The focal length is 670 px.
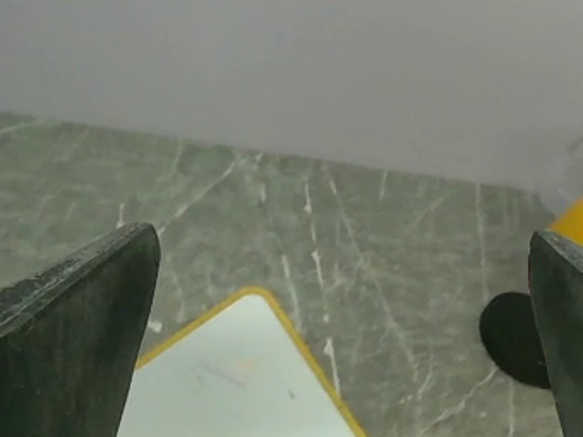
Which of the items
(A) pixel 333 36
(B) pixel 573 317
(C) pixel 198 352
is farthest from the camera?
(A) pixel 333 36

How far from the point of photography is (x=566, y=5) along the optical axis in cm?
74.4

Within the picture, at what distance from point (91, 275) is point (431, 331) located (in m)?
0.69

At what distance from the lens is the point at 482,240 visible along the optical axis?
89.4cm

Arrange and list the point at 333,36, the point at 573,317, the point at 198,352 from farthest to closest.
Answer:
the point at 333,36
the point at 198,352
the point at 573,317

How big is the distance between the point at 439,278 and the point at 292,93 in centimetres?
29.1

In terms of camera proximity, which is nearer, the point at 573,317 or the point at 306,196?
the point at 573,317

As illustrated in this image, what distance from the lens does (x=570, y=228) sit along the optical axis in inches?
24.38

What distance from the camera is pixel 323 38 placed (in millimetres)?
752

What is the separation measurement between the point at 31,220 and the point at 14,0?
223 millimetres

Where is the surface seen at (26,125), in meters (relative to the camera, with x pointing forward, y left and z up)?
(0.790, 0.303, 0.108)

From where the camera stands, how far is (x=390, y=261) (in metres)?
0.82

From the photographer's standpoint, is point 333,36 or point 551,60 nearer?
point 333,36

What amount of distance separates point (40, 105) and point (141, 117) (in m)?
0.11

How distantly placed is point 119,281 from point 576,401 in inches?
3.40

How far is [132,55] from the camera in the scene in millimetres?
750

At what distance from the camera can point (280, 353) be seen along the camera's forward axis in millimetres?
540

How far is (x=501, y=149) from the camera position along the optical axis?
3.042 ft

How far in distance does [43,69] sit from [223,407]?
44.0 cm

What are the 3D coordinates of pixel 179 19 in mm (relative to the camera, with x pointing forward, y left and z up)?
(719, 120, 214)

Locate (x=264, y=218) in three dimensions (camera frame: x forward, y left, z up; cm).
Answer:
(80.5, 3.0, 0.1)

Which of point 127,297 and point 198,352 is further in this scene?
point 198,352

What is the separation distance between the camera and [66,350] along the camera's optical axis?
0.11 m
